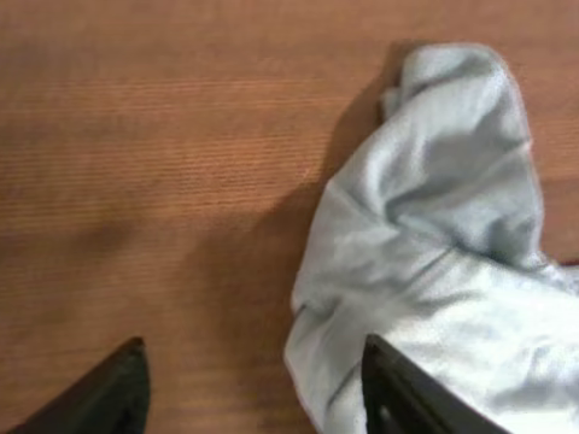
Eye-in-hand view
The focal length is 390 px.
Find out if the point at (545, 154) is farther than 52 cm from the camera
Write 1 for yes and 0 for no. 0
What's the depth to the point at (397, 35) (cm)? Estimated at 21.6 cm.
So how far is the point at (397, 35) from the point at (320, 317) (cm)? Straight line: 15.5 cm.
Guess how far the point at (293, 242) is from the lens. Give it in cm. It's roughly 18.5 cm from the lens.
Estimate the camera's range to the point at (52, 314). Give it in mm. Somewhere near 162 mm.
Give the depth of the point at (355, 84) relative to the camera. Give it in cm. Depth: 20.6 cm.
